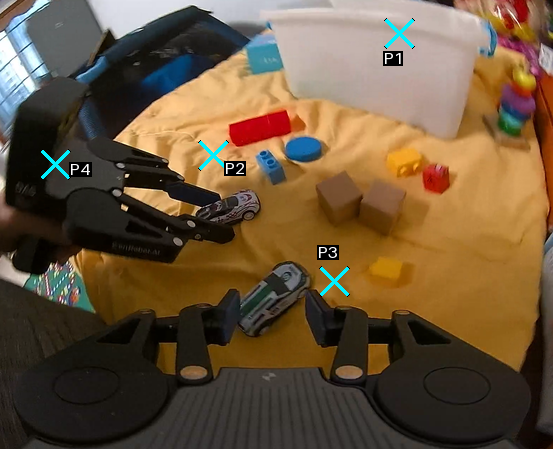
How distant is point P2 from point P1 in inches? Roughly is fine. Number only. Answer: 10
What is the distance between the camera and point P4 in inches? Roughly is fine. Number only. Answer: 5
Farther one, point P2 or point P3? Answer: point P2
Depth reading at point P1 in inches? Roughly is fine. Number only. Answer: 7
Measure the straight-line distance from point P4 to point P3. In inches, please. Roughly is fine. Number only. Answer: 9
